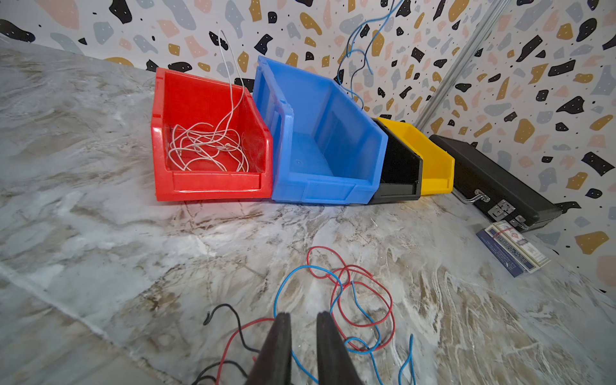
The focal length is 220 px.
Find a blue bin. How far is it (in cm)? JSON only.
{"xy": [330, 143], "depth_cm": 40.9}
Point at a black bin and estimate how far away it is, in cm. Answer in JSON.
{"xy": [403, 163], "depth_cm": 40.4}
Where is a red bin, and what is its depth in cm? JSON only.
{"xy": [191, 99], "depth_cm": 31.0}
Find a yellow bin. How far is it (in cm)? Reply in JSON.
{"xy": [437, 174], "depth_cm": 46.6}
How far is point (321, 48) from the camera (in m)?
0.552
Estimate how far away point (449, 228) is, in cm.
40.4
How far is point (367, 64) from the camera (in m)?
0.622
